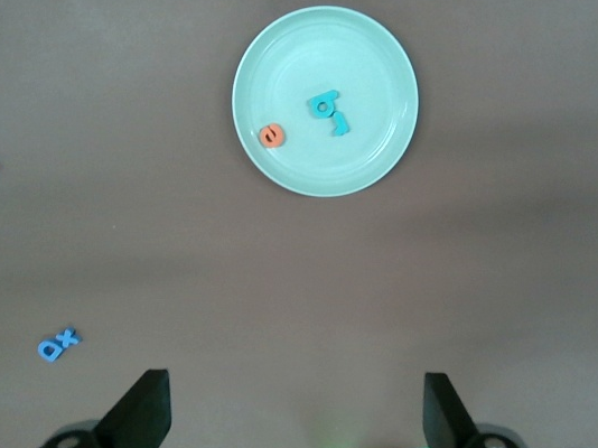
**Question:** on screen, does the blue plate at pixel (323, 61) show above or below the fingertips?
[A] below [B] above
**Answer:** B

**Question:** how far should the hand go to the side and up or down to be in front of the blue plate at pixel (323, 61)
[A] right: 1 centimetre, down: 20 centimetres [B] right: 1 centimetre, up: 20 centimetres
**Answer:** B

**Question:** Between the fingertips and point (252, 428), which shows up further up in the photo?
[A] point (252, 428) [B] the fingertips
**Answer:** B

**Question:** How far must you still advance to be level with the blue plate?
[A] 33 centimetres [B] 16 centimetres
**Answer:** A

